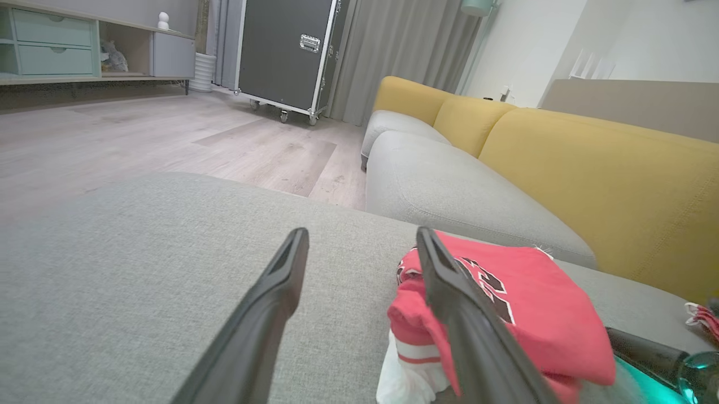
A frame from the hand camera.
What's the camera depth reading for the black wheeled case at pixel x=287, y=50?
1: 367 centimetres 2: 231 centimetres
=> 2
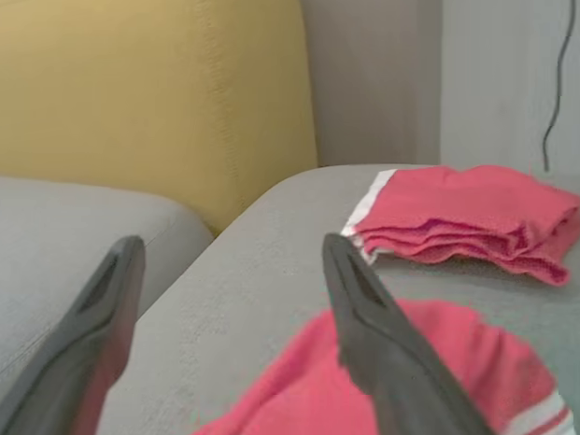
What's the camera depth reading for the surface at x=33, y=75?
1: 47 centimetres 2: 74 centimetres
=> 2
